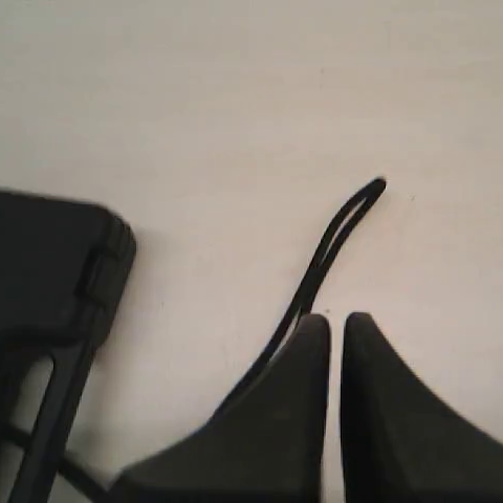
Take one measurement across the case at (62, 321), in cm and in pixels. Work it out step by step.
Real size ≈ 13.5 cm
Opposite edges: (62, 199), (62, 456)
Apparent size = 456 − 199 = 257 px
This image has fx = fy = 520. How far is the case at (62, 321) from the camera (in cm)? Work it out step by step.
Distance from the camera = focal length × real size / apparent size = 520 × 13.5 / 257 = 27.3 cm
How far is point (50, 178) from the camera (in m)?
0.360
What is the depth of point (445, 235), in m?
0.362
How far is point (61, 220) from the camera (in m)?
0.281
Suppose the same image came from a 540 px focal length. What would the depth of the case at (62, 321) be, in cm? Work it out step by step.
Distance from the camera = focal length × real size / apparent size = 540 × 13.5 / 257 = 28.4 cm
